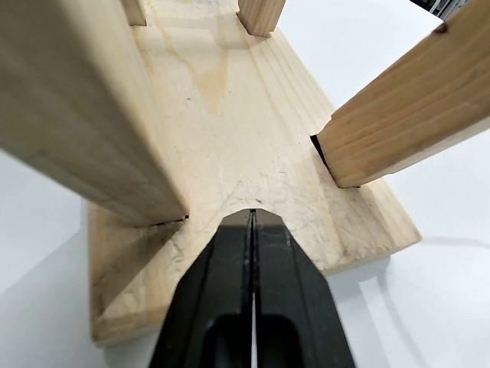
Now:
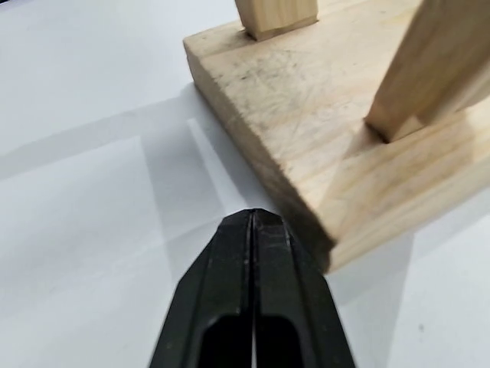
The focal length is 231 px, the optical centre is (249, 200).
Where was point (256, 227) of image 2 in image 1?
on the gripper
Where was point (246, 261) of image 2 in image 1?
on the gripper
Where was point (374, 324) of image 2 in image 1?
out of view
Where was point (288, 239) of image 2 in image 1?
on the gripper
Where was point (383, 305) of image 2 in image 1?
out of view
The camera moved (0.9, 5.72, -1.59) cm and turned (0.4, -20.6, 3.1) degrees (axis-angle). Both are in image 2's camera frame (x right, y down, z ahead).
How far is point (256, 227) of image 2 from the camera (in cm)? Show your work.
In image 1: it moves with the camera, so can't triangulate
Depth ≈ 7.2 cm
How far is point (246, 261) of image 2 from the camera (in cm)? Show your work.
In image 1: it moves with the camera, so can't triangulate
Depth ≈ 6.2 cm
